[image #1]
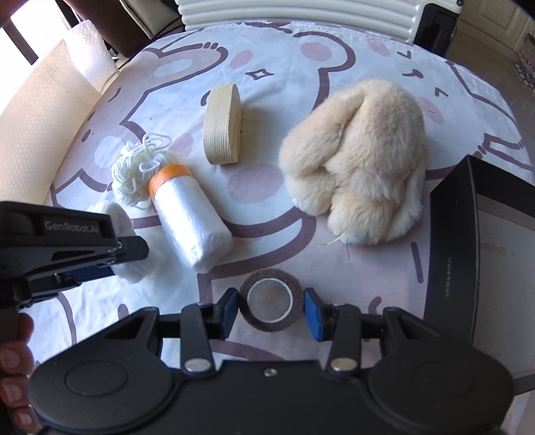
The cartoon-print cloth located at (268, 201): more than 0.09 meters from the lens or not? Yes.
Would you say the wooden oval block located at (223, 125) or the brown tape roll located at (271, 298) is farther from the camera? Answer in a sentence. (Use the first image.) Ranking the wooden oval block located at (223, 125) and the brown tape roll located at (271, 298) by depth, the farther comes out as the wooden oval block.
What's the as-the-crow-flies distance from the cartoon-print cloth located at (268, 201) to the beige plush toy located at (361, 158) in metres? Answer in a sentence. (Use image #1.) The direct distance between the cartoon-print cloth located at (268, 201) and the beige plush toy located at (361, 158) works out to 0.094 meters.
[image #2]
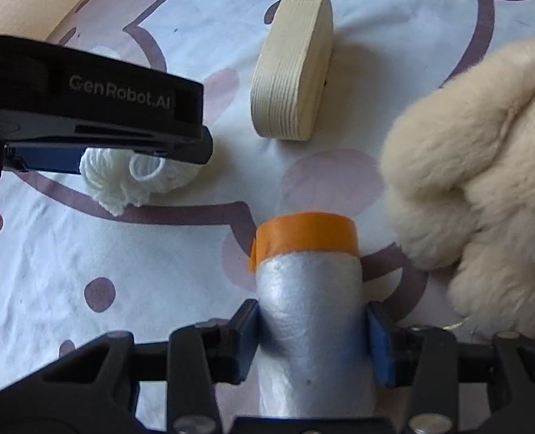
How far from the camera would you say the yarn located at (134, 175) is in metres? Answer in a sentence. The distance from the camera to the yarn located at (134, 175) is 0.195 meters.
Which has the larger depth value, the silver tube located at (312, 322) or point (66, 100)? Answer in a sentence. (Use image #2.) Seen from the camera, of the silver tube located at (312, 322) and point (66, 100) the further one is the silver tube located at (312, 322).
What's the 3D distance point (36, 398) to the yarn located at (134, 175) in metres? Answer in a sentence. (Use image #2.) The segment joining point (36, 398) and the yarn located at (134, 175) has a length of 0.147 meters.
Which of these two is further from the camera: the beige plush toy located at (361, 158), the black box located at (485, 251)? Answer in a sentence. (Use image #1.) Ranking the beige plush toy located at (361, 158) and the black box located at (485, 251) by depth, the farther comes out as the black box.
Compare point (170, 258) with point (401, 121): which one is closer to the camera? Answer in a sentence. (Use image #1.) Between point (401, 121) and point (170, 258), the nearer to the camera turns out to be point (401, 121).
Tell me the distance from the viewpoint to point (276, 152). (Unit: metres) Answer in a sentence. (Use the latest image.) The camera sees point (276, 152) at a depth of 0.215 meters.
